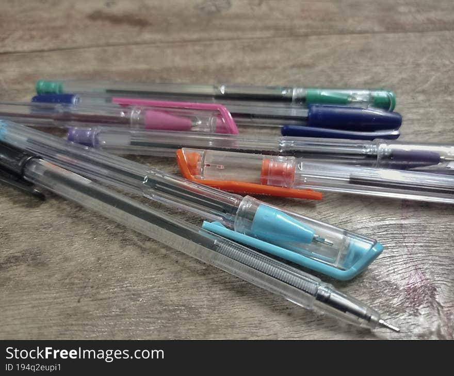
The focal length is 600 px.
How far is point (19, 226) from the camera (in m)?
0.201
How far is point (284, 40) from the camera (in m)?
0.261
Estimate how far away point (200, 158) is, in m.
0.208
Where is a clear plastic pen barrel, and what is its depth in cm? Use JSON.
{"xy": [204, 246], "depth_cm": 18.8}
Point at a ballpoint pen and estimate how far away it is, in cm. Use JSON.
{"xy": [269, 114], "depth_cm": 22.8}
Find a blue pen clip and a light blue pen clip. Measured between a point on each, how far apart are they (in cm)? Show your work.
Blue pen clip: at (311, 262), depth ≈ 18.4 cm
Light blue pen clip: at (306, 253), depth ≈ 18.7 cm
Offset in the image plane ≈ 0.3 cm
Depth offset = 18.7 − 18.4 = 0.3 cm
Total distance = √(offset in the image plane² + depth offset²) = √(0.3² + 0.3²) = 0.4 cm
